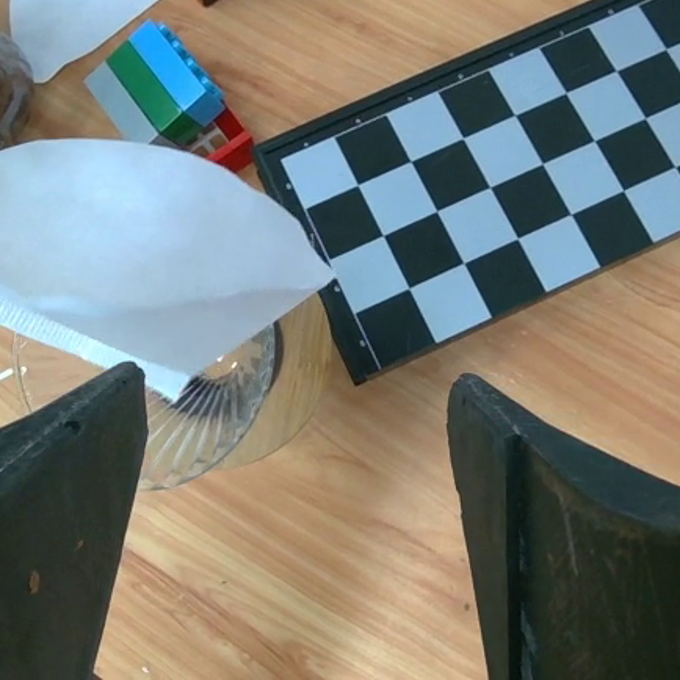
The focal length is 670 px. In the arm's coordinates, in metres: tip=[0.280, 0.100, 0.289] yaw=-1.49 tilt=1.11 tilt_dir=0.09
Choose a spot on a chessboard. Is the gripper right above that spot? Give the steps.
Chessboard: at (511, 171)
Spot straight below the gripper: (326, 434)
Error right in the picture ≈ 0.114 m
Error up in the picture ≈ 0.153 m
Picture right, in the arm's axes = (cos(yaw), sin(yaw)) = (cos(-1.49), sin(-1.49)) = (0.081, -0.997)
Picture up, in the arm's axes = (-sin(yaw), cos(yaw)) = (0.997, 0.081)
Move = error right × picture right + error up × picture up = 0.114 × (0.081, -0.997) + 0.153 × (0.997, 0.081) = (0.162, -0.101) m
Goal = tip + move = (0.280, 0.100) + (0.162, -0.101) = (0.442, -0.001) m
Length of the move = √(0.162² + (-0.101)²) = 0.191 m
Lined up (within 0.02 m)? 0.191 ≥ 0.02, so no
